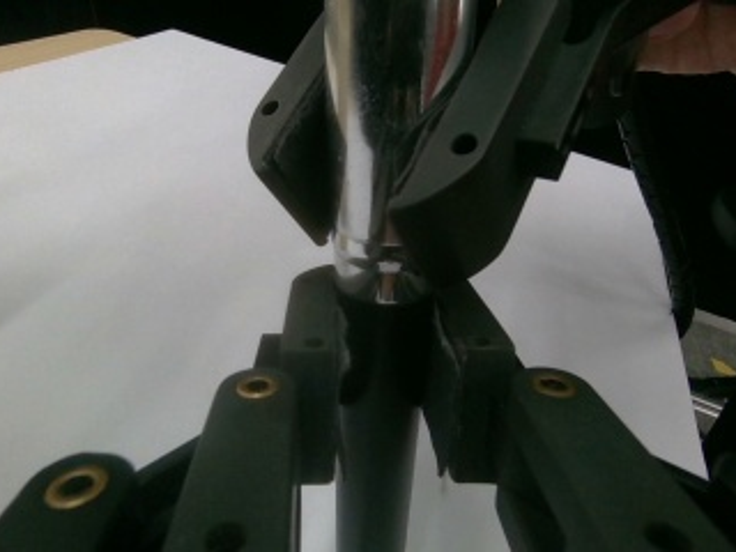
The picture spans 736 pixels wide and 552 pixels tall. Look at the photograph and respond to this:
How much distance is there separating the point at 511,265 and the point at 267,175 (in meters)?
0.255

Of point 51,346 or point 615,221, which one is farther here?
point 615,221

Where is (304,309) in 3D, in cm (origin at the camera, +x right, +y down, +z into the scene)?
(-1.1, 0.6, 8.4)

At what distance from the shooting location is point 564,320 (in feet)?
0.891

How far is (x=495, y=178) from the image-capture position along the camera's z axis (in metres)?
0.056

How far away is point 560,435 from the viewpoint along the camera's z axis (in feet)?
0.201

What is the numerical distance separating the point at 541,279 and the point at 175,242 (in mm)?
206

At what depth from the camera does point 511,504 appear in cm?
7.1

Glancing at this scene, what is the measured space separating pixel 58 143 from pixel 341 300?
30.1 cm

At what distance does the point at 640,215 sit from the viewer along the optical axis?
0.394 metres

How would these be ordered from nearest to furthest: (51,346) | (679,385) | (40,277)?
1. (51,346)
2. (40,277)
3. (679,385)

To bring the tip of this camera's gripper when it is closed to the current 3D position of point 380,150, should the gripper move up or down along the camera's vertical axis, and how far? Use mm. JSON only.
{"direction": "up", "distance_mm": 24}

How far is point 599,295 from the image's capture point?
0.297 meters

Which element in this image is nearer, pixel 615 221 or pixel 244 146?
pixel 244 146

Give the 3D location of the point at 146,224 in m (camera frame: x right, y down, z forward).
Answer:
(-0.118, -0.028, 0.257)

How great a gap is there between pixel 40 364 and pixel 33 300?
3.7 cm

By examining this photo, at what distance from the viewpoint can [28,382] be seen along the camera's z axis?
172 millimetres

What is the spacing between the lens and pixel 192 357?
198 millimetres

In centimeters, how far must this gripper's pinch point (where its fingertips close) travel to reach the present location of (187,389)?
10.6

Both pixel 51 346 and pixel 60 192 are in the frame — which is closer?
pixel 51 346

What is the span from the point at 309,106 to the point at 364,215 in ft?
0.053

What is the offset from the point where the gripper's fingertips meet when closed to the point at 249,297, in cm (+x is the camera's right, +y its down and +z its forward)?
(-5.7, 0.3, 11.9)

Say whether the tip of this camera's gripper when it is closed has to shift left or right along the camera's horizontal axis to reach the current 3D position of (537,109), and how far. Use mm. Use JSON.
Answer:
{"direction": "right", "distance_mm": 22}

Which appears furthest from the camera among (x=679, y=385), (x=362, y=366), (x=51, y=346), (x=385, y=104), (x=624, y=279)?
(x=624, y=279)

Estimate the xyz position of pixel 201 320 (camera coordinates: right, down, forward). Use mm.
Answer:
(-73, 20, 214)

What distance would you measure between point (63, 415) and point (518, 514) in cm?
16.0

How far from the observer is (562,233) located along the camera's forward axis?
34.6 cm
